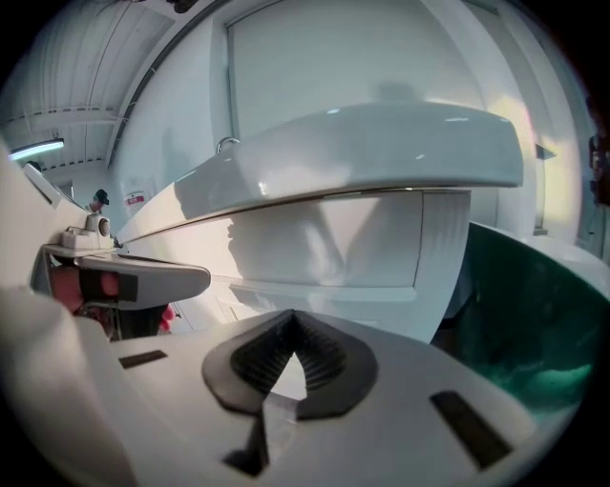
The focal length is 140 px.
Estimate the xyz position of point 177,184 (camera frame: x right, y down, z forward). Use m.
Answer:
(-0.124, -0.058, 0.106)

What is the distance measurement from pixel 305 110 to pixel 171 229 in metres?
0.765

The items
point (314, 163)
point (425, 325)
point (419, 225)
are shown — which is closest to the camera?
point (314, 163)

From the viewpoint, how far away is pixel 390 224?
0.105 metres

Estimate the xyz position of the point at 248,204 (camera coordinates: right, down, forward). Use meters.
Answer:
(-0.039, -0.028, 0.095)

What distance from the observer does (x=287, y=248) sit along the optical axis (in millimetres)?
142

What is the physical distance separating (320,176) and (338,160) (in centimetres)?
1.2

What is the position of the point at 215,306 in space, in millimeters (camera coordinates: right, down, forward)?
(-165, 118, 229)

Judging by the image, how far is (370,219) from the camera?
10.8 centimetres

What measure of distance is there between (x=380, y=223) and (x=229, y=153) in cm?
12.2

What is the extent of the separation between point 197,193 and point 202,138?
88.8cm

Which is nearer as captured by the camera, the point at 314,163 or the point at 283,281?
the point at 314,163

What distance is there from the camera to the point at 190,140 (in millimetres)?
621

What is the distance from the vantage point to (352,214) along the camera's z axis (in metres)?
0.110

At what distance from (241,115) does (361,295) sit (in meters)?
1.033

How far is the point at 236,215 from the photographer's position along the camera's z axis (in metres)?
0.141

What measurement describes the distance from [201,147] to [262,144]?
92.3 centimetres

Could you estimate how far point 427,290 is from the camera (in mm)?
111

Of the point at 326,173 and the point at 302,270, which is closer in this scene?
the point at 326,173

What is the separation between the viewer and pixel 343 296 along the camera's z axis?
0.139 metres

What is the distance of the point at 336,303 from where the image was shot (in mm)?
140

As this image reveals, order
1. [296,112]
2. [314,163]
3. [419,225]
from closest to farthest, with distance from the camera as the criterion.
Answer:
[314,163] < [419,225] < [296,112]
